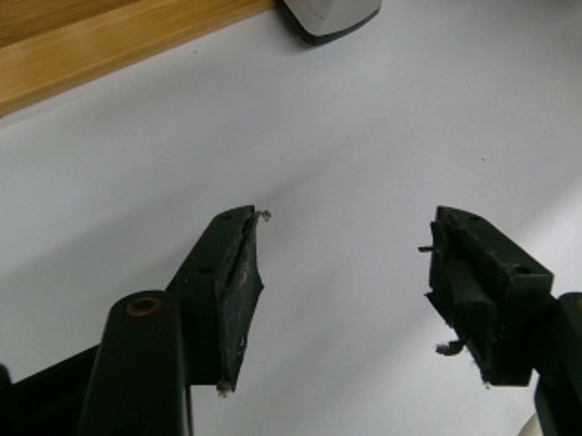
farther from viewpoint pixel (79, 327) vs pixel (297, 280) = Pixel (297, 280)
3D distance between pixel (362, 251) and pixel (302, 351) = 2.2 in
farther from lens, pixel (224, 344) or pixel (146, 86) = Pixel (146, 86)
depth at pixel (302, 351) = 6.9 in
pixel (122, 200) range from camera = 6.6 in
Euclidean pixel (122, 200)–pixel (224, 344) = 4.5 in
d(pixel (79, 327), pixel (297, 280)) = 3.5 in
